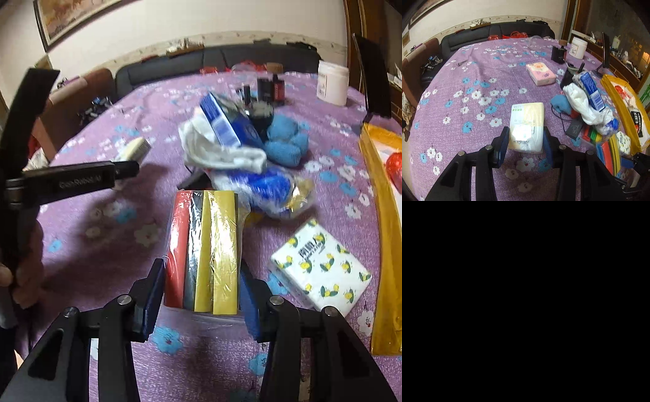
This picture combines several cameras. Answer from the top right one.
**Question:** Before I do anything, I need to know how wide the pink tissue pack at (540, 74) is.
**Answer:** ~6.0 cm.

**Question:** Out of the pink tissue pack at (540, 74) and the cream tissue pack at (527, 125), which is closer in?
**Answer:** The cream tissue pack.

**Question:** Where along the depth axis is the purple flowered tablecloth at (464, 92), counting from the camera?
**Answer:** ~19.4 cm.

